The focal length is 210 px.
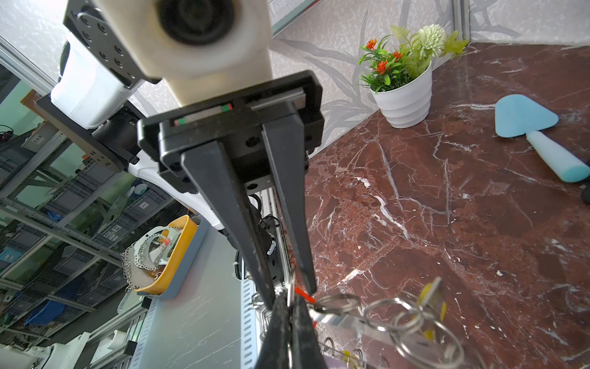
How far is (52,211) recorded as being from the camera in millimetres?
1989

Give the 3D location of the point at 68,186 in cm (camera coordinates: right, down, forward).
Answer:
(-200.1, 0.5, 189.6)

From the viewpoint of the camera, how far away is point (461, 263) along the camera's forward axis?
300 millimetres

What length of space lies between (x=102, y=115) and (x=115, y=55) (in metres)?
0.127

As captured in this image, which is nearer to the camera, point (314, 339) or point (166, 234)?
point (314, 339)

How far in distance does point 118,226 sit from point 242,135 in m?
2.675

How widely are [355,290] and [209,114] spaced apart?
14.12 inches

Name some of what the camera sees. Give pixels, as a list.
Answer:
- large flat grey metal keyring (349, 298)

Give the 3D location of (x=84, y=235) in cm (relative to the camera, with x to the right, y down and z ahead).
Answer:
(-214.5, 49.2, 219.9)

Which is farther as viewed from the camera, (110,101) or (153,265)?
(153,265)

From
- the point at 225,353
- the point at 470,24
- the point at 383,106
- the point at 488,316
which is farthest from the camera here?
the point at 470,24

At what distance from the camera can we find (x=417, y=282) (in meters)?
0.316

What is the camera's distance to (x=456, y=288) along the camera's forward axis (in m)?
0.287

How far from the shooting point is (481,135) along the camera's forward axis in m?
0.403

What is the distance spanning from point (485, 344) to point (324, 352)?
0.205 meters

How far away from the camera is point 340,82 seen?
2.180ft

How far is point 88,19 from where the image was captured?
0.150 metres

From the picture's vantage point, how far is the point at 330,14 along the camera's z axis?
566 millimetres
